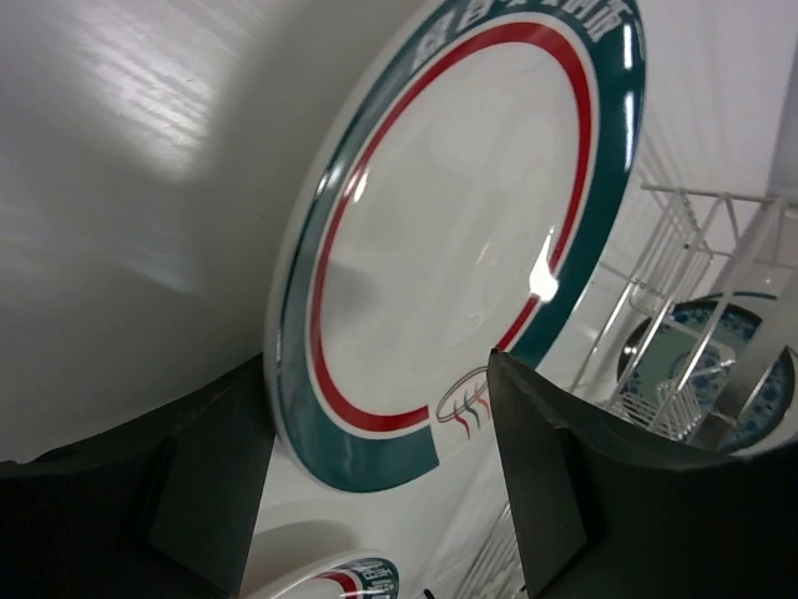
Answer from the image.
How far do I need to slide sideways to line up with the plate @ (455, 211) in centimetres?
Right 2.6 centimetres.

